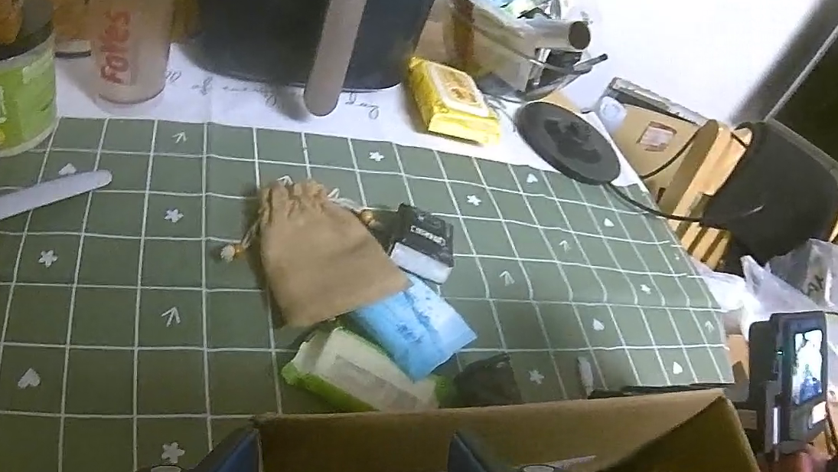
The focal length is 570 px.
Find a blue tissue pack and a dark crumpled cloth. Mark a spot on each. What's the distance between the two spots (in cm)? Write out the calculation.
Blue tissue pack: pixel (408, 327), depth ≈ 40.9 cm
Dark crumpled cloth: pixel (485, 379), depth ≈ 39.8 cm
Gap in the image plane ≈ 6.6 cm
Depth gap = 40.9 − 39.8 = 1.1 cm
Straight-line distance = √(gap in the image plane² + depth gap²) = √(6.6² + 1.1²) = 6.7 cm
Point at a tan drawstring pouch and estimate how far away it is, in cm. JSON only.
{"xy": [317, 254], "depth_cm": 42.8}
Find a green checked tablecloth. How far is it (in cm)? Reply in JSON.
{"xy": [114, 277], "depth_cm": 39.1}
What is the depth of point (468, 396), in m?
0.398
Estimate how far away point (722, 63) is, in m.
0.985
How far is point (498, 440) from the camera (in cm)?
24.0
